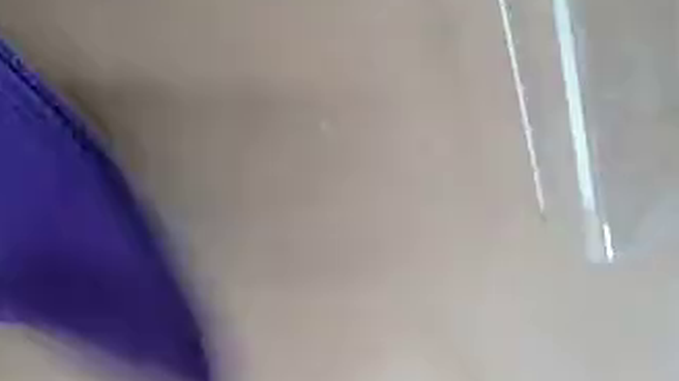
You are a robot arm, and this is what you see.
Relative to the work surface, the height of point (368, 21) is 0.0 inches.
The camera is 7.1 inches above the work surface.
